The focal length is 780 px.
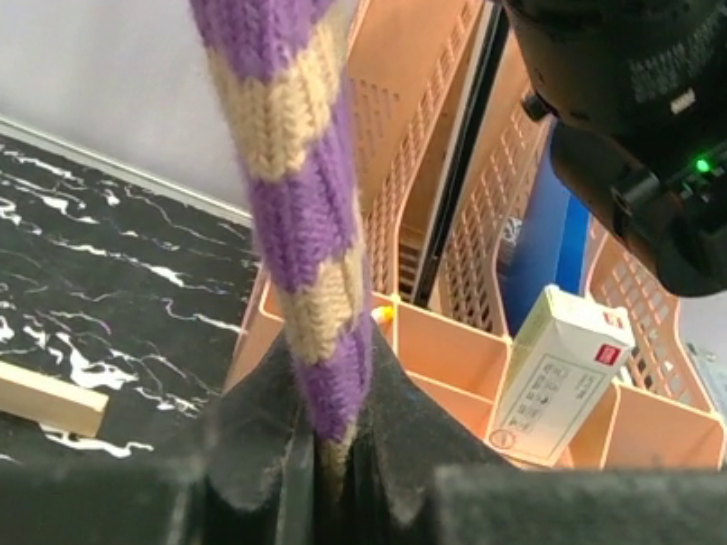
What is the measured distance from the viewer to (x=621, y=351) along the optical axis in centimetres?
47.4

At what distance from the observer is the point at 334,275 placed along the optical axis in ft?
0.265

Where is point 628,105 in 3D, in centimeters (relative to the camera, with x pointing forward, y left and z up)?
(21.4, -7.3, 4.6)

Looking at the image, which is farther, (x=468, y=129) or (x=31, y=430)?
(x=468, y=129)

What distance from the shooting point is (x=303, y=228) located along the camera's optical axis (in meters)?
0.075

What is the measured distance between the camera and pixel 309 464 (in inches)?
3.25

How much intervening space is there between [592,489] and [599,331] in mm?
455

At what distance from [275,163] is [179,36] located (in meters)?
0.671

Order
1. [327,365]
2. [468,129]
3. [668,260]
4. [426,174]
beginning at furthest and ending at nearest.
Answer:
[426,174], [468,129], [668,260], [327,365]

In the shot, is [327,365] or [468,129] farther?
[468,129]

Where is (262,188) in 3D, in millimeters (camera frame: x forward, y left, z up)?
(73, 9, 8)

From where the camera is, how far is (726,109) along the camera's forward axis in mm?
221

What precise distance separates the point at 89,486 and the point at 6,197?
61.5 cm

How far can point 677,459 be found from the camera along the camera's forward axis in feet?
1.812

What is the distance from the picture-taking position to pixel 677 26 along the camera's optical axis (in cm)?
18.9

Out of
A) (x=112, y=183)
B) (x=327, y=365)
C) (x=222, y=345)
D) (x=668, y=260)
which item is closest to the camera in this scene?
(x=327, y=365)

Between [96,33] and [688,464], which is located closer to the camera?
[688,464]

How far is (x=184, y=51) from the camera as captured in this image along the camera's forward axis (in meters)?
0.696

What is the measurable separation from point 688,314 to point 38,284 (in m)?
0.624

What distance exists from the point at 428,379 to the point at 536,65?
30.9 centimetres

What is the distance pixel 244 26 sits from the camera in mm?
63

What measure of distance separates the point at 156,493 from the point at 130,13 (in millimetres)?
720

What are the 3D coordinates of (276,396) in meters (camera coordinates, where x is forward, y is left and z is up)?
(0.098, 0.011, -0.015)
